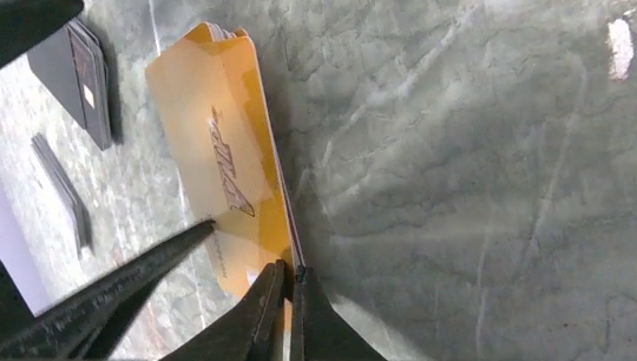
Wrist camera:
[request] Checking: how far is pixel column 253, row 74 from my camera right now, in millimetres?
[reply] 135 millimetres
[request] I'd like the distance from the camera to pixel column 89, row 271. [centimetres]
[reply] 44.2 centimetres
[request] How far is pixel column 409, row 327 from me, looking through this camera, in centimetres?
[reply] 12.9 centimetres
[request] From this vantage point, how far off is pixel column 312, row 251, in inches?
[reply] 6.0 inches
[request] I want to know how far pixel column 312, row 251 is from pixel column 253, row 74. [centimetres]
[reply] 5.4 centimetres
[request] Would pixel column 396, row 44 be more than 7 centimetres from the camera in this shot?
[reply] yes
